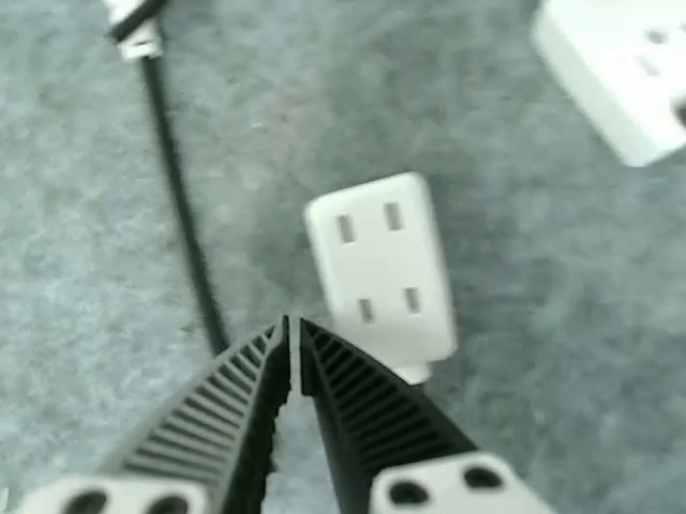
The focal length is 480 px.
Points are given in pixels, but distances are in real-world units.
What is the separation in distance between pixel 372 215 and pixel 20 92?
0.122 meters

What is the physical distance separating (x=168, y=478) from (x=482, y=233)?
10.1 cm

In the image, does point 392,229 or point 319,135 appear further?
point 319,135

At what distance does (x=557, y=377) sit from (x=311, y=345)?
0.245 feet

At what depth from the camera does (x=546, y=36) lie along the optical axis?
0.415ft

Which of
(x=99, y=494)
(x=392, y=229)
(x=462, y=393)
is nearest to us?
(x=99, y=494)

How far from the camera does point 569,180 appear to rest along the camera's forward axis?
13.5 cm

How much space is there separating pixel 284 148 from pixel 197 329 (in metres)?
0.061

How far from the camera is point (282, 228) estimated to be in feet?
0.475

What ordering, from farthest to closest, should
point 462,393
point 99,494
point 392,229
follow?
point 462,393 > point 392,229 > point 99,494

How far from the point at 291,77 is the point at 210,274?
0.064m

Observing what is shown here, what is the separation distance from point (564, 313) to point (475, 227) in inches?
1.36

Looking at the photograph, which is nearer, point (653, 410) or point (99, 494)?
point (99, 494)

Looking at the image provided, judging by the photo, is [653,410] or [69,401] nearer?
[653,410]

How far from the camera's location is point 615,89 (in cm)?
11.3

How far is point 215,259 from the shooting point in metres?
0.148

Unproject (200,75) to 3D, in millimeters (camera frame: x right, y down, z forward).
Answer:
(-42, -55, 145)

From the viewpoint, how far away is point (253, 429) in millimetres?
88

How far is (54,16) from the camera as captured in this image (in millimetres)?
151

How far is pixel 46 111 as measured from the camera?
152 millimetres

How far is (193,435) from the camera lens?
0.276 feet

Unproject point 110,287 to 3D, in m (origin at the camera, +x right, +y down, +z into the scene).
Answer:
(-0.072, 0.009, 0.152)

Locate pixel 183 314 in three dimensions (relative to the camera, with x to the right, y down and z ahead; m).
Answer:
(-0.049, 0.017, 0.150)
